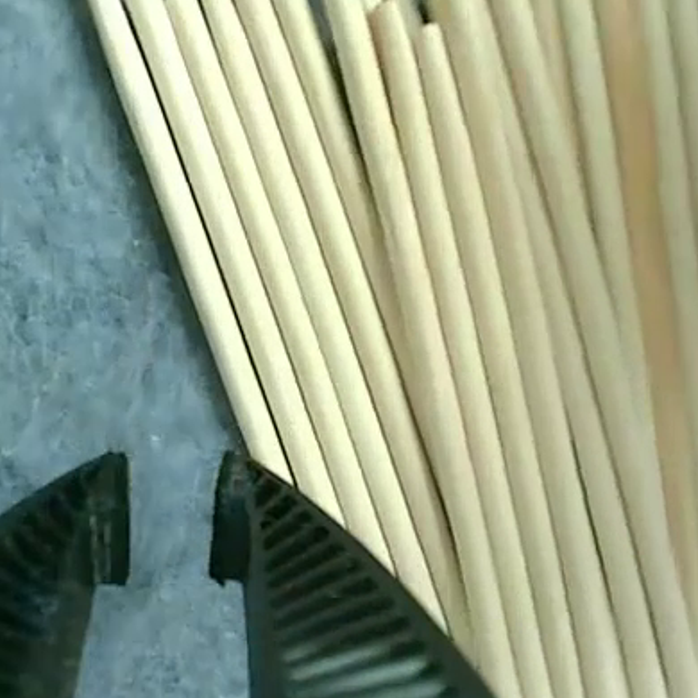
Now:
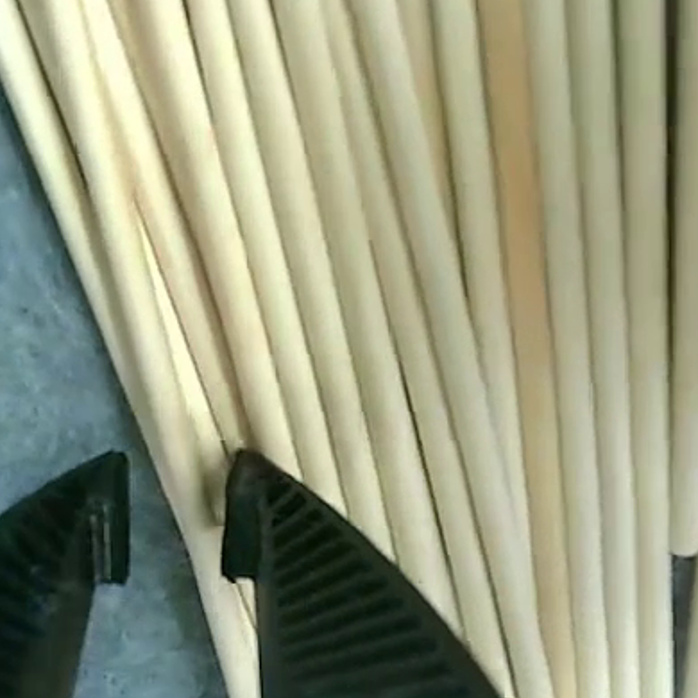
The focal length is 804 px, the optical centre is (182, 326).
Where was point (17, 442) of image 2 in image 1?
[207, 440]
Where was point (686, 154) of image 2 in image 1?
out of view
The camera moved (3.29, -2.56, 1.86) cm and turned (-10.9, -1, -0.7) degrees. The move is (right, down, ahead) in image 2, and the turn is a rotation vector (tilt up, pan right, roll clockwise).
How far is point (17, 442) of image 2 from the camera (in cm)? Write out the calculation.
In image 1: (207, 440)
Lens distortion: small
Without the rotation = (207, 440) rotated by (10.9, 1, 0.7) degrees = (220, 287)
Disparity in x = 220 - 17 = 203 px
Pixels from centre = 220 - 182 = 38 px
Depth = (focal length * move right - pixels from centre * move ahead) / disparity = (804 * 3.29 - 38 * 1.86) / 203 = (2645.16 - 70.68) / 203 = 2574.48 / 203 = 12.7 cm
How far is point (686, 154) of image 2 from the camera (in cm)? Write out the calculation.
In image 1: out of view, so can't triangulate
Depth by eye ≈ 11.4 cm
